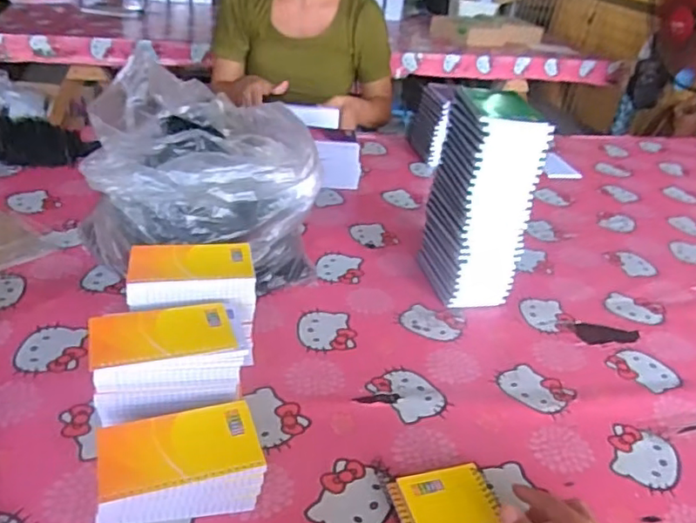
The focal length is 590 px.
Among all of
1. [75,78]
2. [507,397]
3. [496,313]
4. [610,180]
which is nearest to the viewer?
[507,397]

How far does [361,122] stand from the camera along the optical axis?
4.648 ft

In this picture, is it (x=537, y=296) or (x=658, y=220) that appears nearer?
(x=537, y=296)

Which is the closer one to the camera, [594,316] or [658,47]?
[594,316]

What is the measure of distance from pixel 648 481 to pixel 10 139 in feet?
3.74

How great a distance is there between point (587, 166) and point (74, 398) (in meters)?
1.21

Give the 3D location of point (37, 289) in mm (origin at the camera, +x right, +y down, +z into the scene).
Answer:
(-409, 37, 784)

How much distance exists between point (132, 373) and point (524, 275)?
618mm

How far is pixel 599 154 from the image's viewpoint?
1.48 metres

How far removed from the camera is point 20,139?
110.4cm

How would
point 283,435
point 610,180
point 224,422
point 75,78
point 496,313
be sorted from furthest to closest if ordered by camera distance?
1. point 75,78
2. point 610,180
3. point 496,313
4. point 283,435
5. point 224,422

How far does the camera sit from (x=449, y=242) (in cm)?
81.7

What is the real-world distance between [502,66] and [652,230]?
166.8cm

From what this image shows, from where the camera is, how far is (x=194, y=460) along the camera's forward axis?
1.654 ft

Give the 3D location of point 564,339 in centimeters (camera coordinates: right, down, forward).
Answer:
(28.9, 10.4, 79.3)

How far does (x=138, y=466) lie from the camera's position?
1.611 feet

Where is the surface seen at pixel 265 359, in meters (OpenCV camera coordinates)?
(-0.097, 0.115, 0.700)

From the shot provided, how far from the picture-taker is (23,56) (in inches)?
81.33

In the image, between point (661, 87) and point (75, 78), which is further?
point (661, 87)

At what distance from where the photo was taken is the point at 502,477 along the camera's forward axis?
0.59 meters

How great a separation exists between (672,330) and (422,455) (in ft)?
1.54

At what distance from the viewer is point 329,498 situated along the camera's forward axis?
54.9 cm

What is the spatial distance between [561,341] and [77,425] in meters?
0.59
